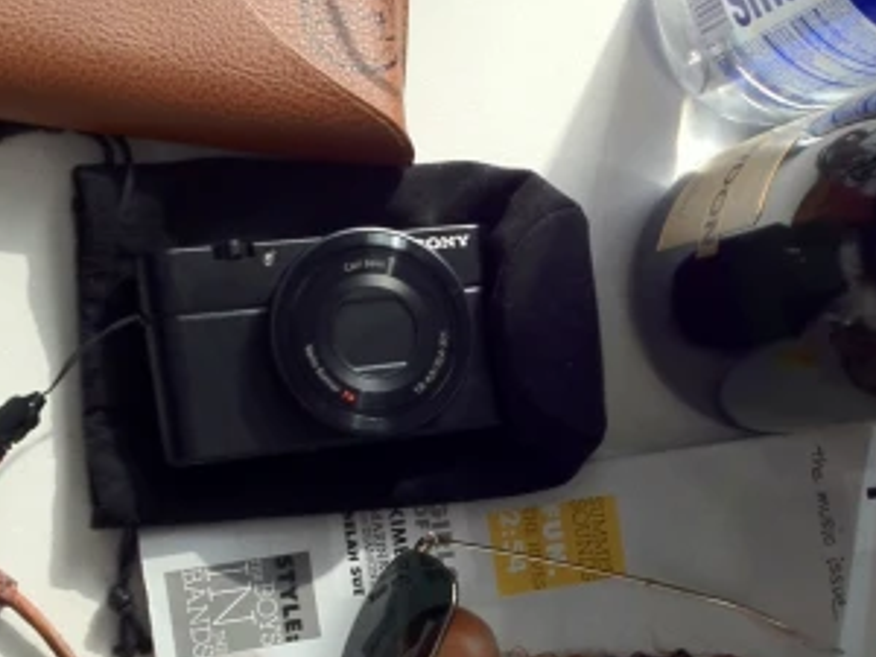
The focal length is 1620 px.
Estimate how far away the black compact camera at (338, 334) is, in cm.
63.6
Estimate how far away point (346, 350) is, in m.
0.671
